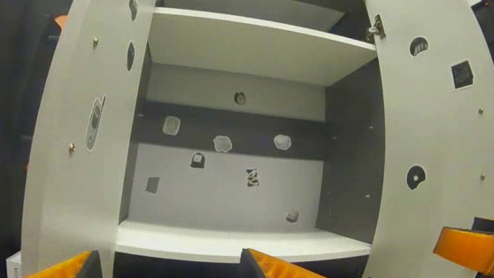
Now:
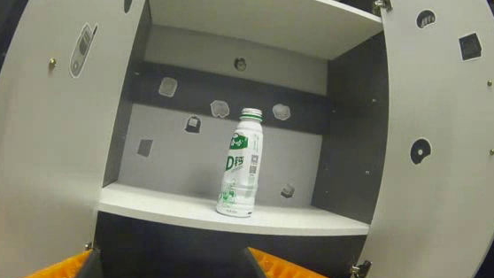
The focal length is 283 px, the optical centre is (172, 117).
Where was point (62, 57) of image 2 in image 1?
[79, 140]
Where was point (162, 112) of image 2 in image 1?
[167, 150]
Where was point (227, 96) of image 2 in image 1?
[229, 130]
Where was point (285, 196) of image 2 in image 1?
[290, 221]
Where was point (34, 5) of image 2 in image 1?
[49, 96]
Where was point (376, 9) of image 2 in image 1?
[370, 36]
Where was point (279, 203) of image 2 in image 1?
[284, 228]
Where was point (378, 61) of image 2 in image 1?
[374, 88]
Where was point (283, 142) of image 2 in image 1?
[286, 170]
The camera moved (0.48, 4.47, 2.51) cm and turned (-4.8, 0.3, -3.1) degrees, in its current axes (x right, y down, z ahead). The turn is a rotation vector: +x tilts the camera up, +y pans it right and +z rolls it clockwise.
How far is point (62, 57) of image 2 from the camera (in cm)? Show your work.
Same point in image 1: (79, 140)
Lens distortion: too large to triangulate
Depth by eye ≈ 19.7 cm
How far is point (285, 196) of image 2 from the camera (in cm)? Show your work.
Same point in image 1: (290, 221)
Lens distortion: too large to triangulate
Depth by eye ≈ 67.3 cm
